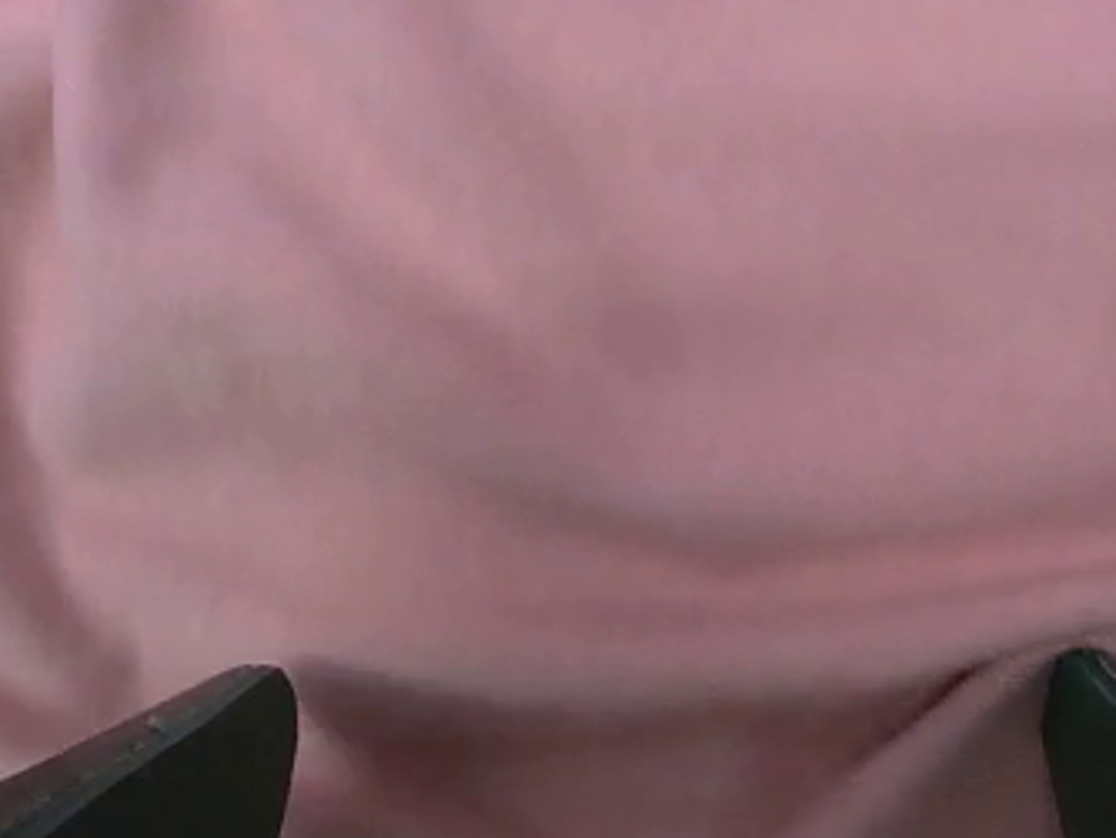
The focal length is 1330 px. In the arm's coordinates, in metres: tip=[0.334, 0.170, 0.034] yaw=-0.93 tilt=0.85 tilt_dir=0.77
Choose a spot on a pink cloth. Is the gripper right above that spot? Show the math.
Pink cloth: pixel (649, 248)
Going straight down, the gripper lands at: (674, 686)
Error right in the image ≈ -0.002 m
Error up in the image ≈ 0.051 m
Image right, in the arm's axes = (cos(yaw), sin(yaw)) = (cos(-0.93), sin(-0.93)) = (0.598, -0.802)
Image up, in the arm's axes = (-sin(yaw), cos(yaw)) = (0.802, 0.598)
Move = error right × image right + error up × image up = -0.002 × (0.598, -0.802) + 0.051 × (0.802, 0.598) = (0.040, 0.032) m
New position = tip + move = (0.334, 0.170) + (0.040, 0.032) = (0.374, 0.202) m
Length of the move = √(0.040² + 0.032²) = 0.051 m
Lined up (within 0.02 m)? 0.051 ≥ 0.02, so no
